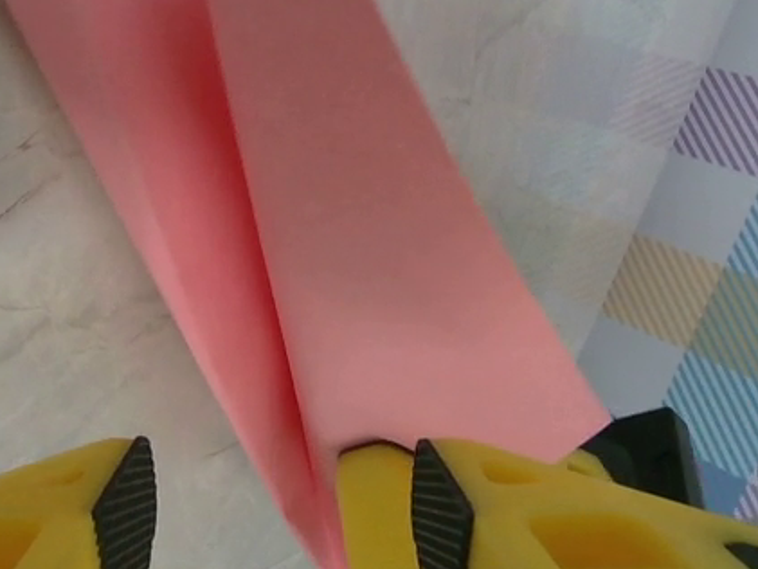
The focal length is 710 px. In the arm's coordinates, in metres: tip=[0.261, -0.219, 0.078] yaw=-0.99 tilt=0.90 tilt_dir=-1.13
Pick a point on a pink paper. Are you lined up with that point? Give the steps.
Pink paper: pixel (351, 305)
Spot straight below the gripper: (12, 294)
Offset right in the image ≈ 0.040 m
Offset up in the image ≈ -0.006 m
Image right, in the arm's axes = (cos(yaw), sin(yaw)) = (cos(-0.99), sin(-0.99)) = (0.549, -0.836)
Image up, in the arm's axes = (-sin(yaw), cos(yaw)) = (0.836, 0.549)
Move = offset right × image right + offset up × image up = 0.040 × (0.549, -0.836) + (-0.006) × (0.836, 0.549) = (0.017, -0.037) m
Goal = tip + move = (0.261, -0.219) + (0.017, -0.037) = (0.278, -0.256) m
Distance to move = √(0.017² + (-0.037)²) = 0.041 m
Lined up (within 0.02 m)? 0.041 ≥ 0.02, so no
